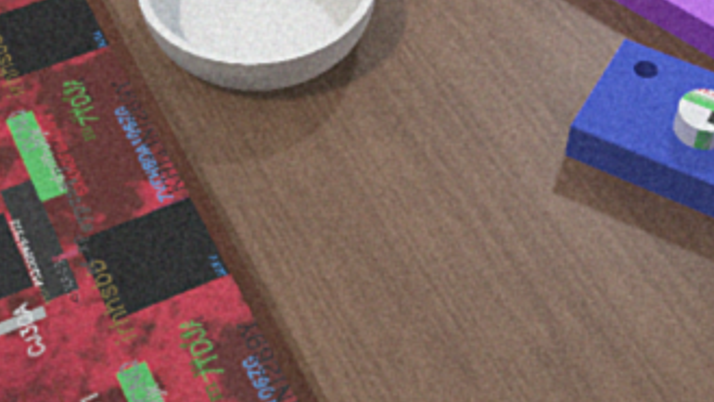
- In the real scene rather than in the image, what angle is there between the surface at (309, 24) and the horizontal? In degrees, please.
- around 0°
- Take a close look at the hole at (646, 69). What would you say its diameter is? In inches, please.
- around 0.3 in
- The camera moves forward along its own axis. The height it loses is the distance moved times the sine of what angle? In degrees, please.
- around 53°
